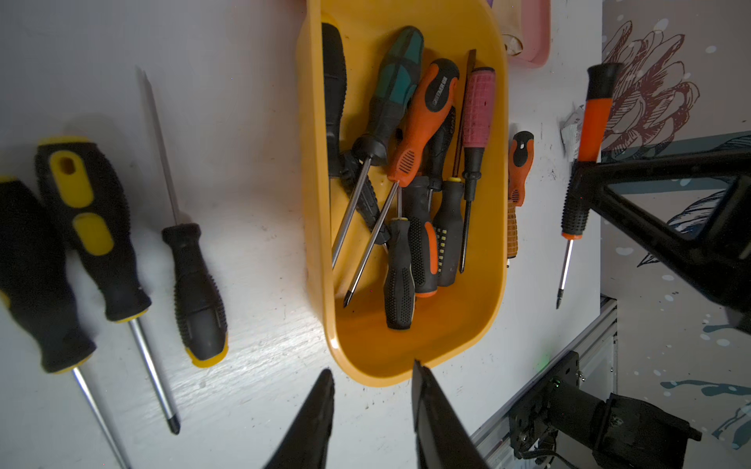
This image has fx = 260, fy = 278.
> By how much, and which way, is the worn black-and-yellow rubber-handled screwdriver seen at (79,183) off to the side of the gripper? Round it.
Left: 5 inches
> How much more must the gripper move forward for its fingers to be level with the worn black-and-yellow rubber-handled screwdriver seen at (79,183)? Round it.
2 inches
